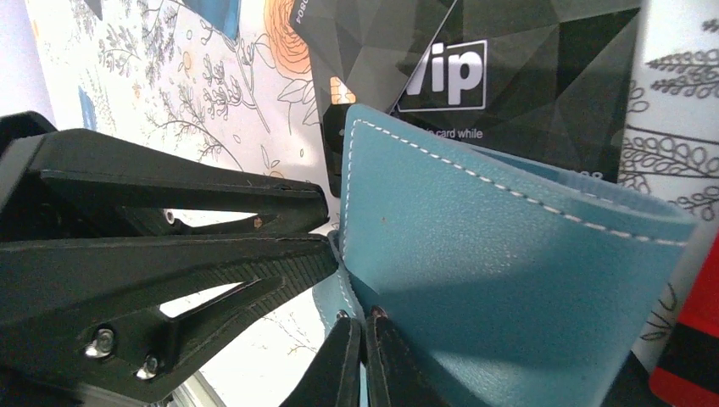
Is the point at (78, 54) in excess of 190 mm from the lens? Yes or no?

Yes

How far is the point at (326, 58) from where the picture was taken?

About 116 mm

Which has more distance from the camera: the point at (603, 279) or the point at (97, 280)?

The point at (97, 280)

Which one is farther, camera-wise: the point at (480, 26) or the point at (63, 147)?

The point at (63, 147)

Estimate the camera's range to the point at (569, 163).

About 74 mm

